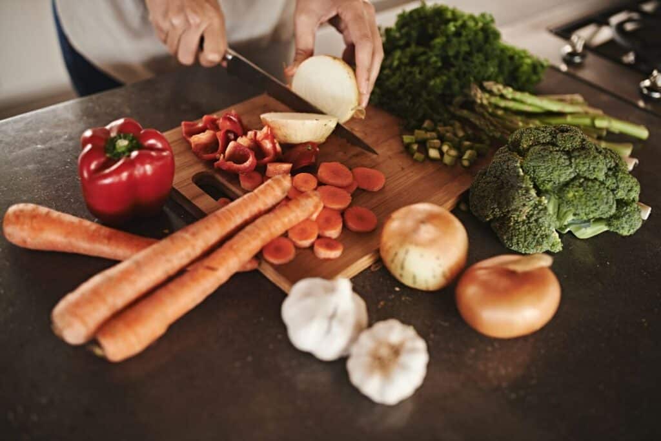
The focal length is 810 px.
Q: How wide does the asparagus spear located at (x=531, y=99) measure, in centimetres? No need to be exact.
A: 1 cm.
Q: How wide does the brown onion located at (x=508, y=295) measure, in centimetres? No need to be exact.
A: 8 cm.
Q: How wide does the broccoli floret located at (x=554, y=190) measure, in centimetres? No need to be exact.
A: 14 cm.
Q: Estimate the real-world distance between the carrot located at (x=156, y=264) and the broccoli floret located at (x=554, y=190). I need it in centimetres. No need to be exact.
A: 34 cm.
